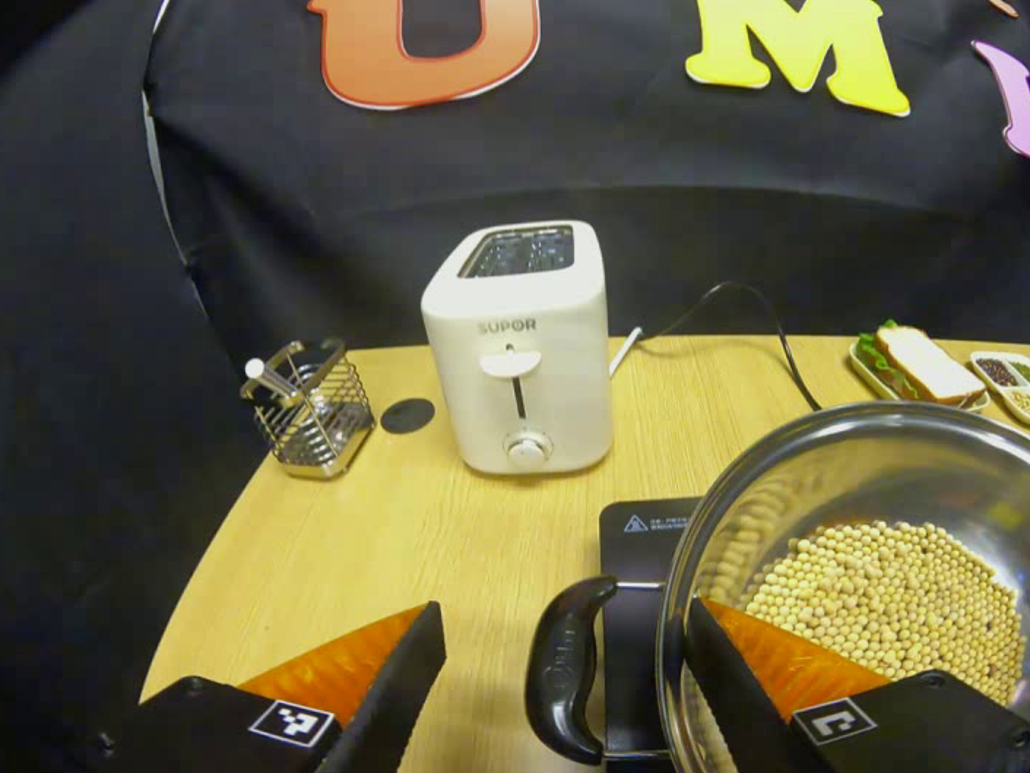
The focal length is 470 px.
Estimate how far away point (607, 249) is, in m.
0.501
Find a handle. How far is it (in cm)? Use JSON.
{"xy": [560, 710], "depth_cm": 10.8}
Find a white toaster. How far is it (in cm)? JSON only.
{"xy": [515, 316], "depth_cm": 24.4}
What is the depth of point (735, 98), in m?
0.385
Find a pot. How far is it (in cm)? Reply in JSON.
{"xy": [905, 462], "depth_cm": 19.3}
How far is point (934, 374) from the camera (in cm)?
35.7
